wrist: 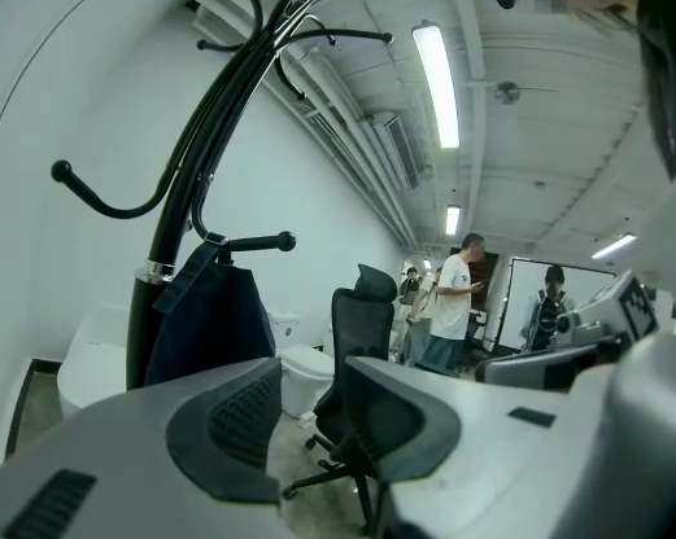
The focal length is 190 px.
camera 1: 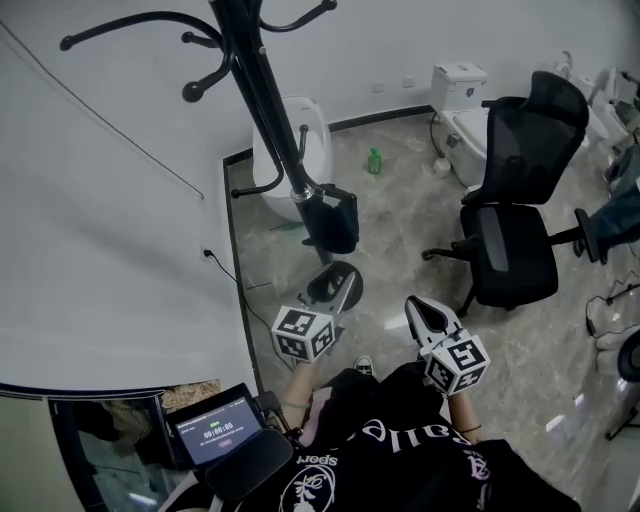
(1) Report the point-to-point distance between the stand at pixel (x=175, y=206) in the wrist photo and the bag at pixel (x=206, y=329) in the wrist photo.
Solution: 14 centimeters.
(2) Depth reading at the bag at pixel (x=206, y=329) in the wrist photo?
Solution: 15 centimeters.
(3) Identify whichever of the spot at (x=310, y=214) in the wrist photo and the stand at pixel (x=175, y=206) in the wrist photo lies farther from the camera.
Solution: The spot at (x=310, y=214) in the wrist photo.
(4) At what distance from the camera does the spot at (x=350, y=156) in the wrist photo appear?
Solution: 231 centimeters.
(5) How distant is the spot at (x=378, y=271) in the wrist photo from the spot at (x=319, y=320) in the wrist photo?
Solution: 166 centimeters.
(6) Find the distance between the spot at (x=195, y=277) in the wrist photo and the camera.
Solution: 15 centimeters.
